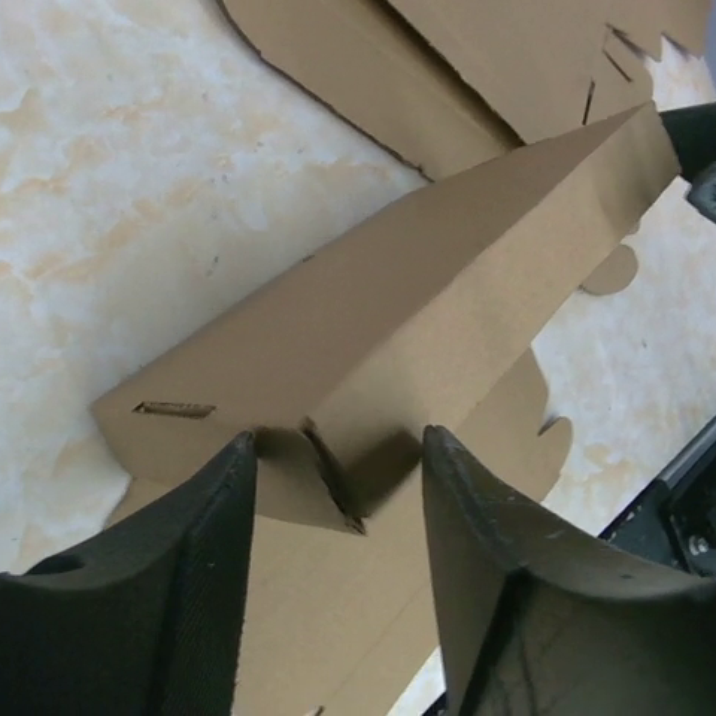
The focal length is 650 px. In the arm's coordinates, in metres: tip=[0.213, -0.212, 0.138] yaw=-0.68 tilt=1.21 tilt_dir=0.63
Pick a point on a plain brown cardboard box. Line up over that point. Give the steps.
Plain brown cardboard box: at (378, 342)
Where the gripper would land: (343, 441)
Gap right in the picture ≈ 0.006 m
Gap up in the picture ≈ 0.024 m
Picture right, in the arm's axes = (cos(yaw), sin(yaw)) = (cos(-0.68), sin(-0.68)) = (0.778, -0.629)
Picture up, in the arm's axes = (-sin(yaw), cos(yaw)) = (0.629, 0.778)
Move = gap right · picture right + gap up · picture up = 0.006 · (0.778, -0.629) + 0.024 · (0.629, 0.778) = (0.020, 0.015) m
New position = tip + move = (0.213, -0.212) + (0.020, 0.015) = (0.233, -0.197) m
Distance to move = √(0.020² + 0.015²) = 0.025 m
Lined up before moving (within 0.02 m)? 0.025 ≥ 0.02, so no
